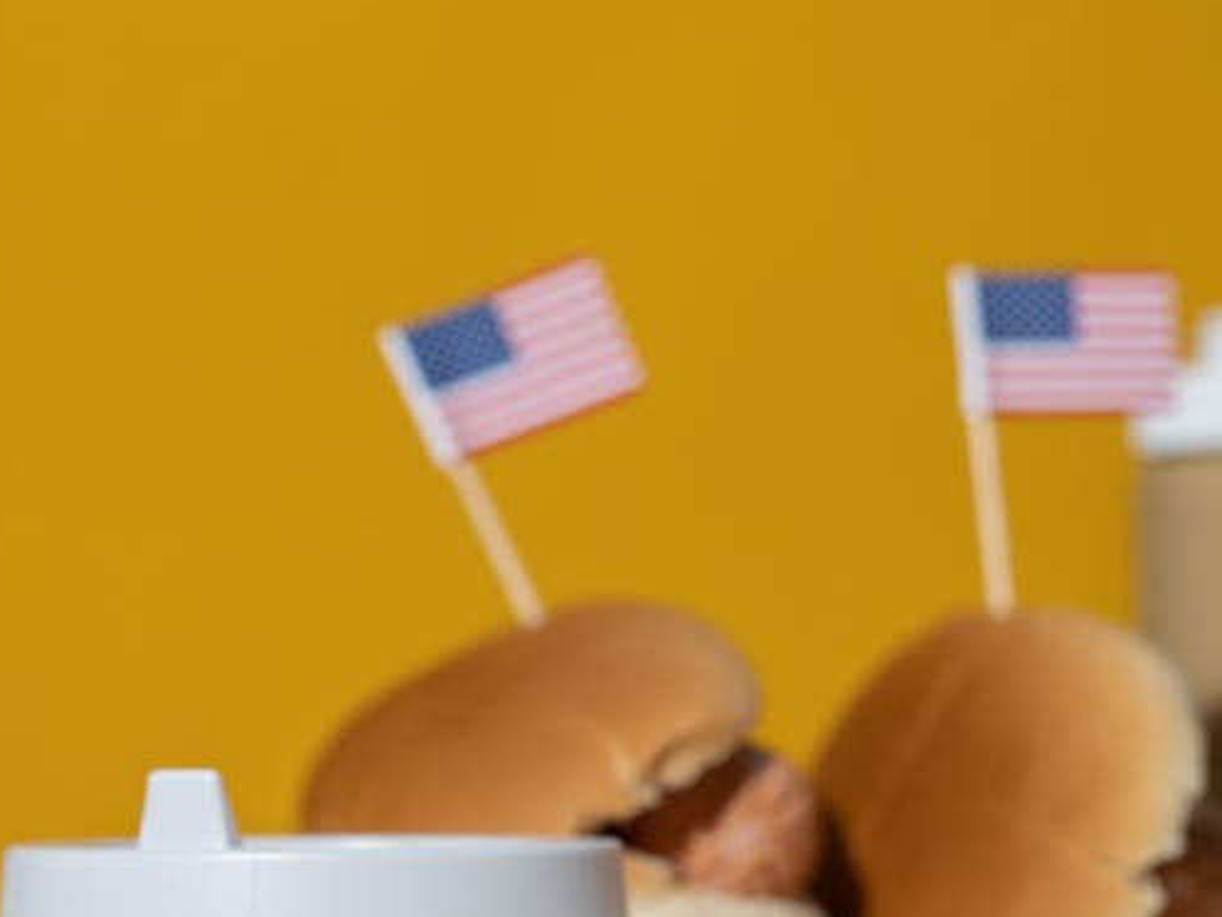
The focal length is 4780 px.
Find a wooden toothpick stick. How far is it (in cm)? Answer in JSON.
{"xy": [991, 513], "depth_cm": 75.7}
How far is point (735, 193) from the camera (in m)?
0.982
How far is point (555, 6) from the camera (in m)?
0.975
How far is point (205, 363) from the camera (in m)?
0.974
